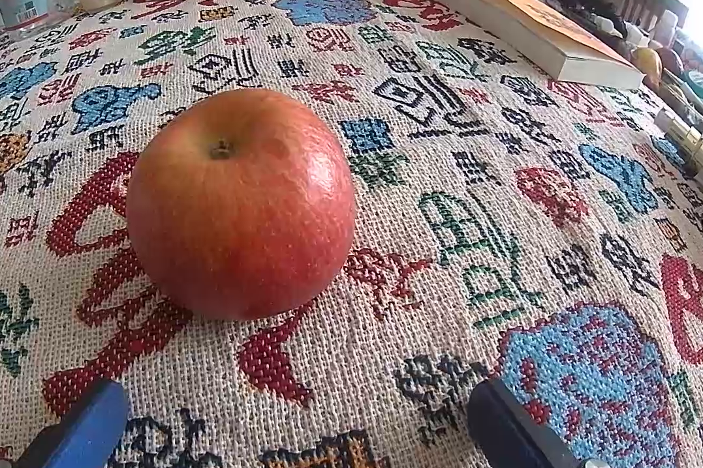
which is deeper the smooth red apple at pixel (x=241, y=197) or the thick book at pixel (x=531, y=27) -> The thick book.
